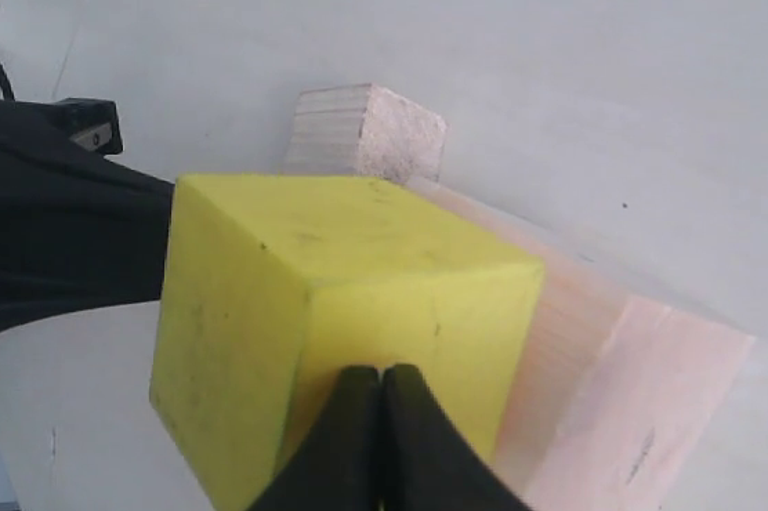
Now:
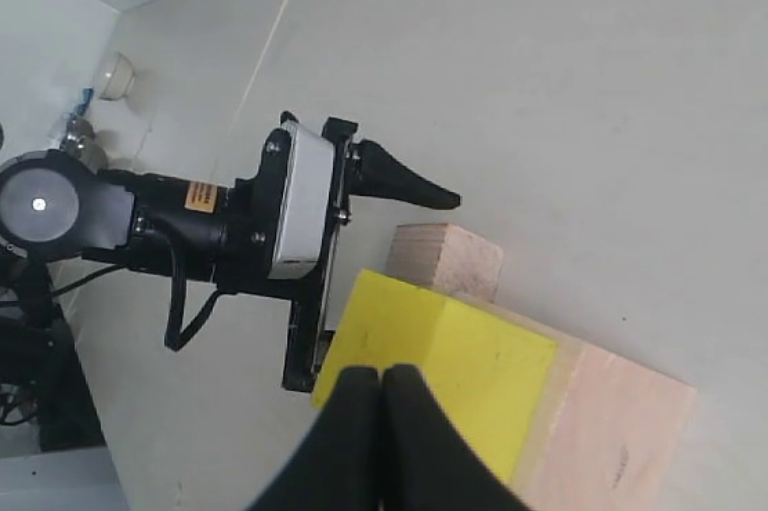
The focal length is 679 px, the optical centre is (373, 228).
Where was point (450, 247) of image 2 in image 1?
[376, 118]
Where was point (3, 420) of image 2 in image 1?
out of view
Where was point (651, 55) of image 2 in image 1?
out of view
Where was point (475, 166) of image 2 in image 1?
[403, 11]
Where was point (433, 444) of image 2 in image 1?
on the gripper
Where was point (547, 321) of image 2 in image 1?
[511, 214]
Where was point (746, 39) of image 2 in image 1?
out of view
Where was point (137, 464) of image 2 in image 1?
[5, 405]
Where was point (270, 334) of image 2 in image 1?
hidden
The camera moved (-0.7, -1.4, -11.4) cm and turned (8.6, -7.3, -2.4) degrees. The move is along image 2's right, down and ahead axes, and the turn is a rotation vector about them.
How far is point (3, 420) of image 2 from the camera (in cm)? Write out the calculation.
Same point in image 1: out of view, so can't triangulate
Depth ≈ 129.7 cm
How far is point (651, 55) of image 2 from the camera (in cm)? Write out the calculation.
Same point in image 1: out of view, so can't triangulate
Depth ≈ 38.4 cm
